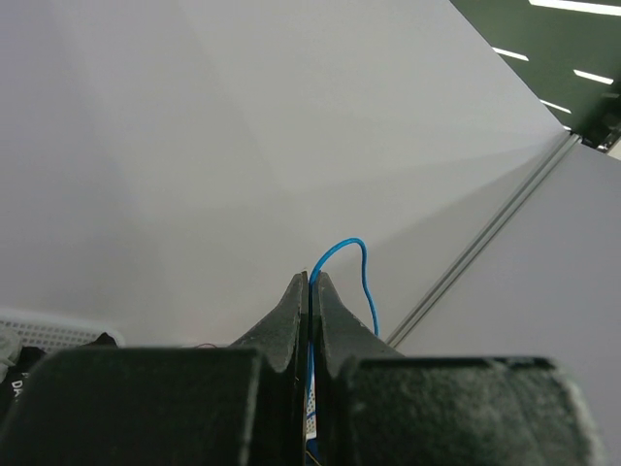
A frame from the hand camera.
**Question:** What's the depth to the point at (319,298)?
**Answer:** 113 mm

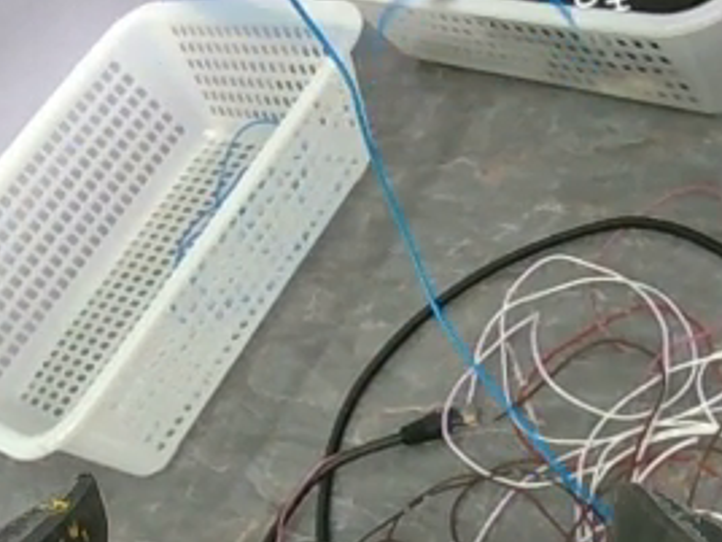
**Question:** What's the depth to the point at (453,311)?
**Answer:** 618 mm

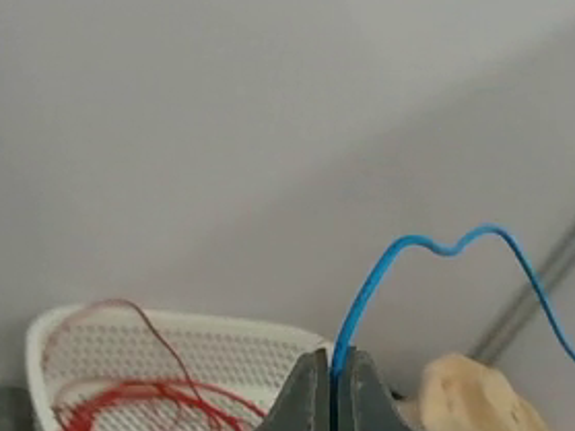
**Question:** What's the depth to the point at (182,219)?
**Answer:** 784 mm

